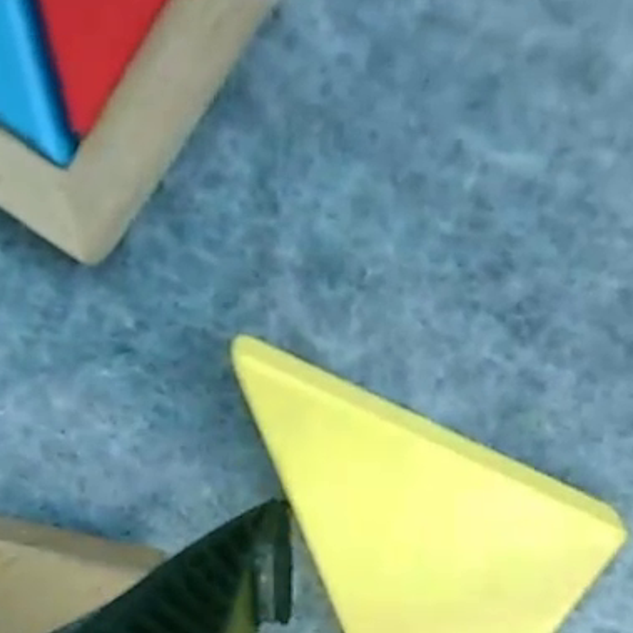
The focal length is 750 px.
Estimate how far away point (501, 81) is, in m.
0.10
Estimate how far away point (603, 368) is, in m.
0.11
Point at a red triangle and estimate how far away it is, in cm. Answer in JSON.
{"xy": [96, 22], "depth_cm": 9.0}
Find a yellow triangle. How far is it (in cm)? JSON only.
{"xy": [456, 557], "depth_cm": 11.6}
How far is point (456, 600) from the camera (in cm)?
11.8
